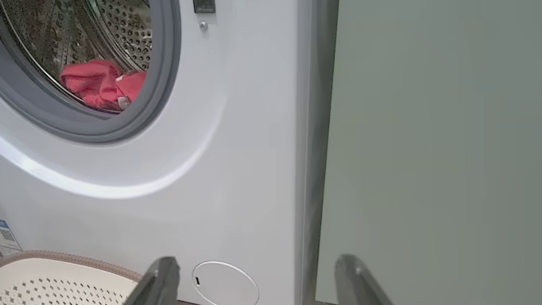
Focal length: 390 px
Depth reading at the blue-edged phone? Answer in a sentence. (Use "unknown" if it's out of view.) unknown
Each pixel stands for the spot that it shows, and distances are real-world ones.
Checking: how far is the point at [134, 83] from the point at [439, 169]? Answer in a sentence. It comes to 44.4 cm.
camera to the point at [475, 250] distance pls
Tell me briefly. Roughly 48.6 cm from the viewpoint.
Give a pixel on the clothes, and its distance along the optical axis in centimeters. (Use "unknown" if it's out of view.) [104, 82], 63.2 cm
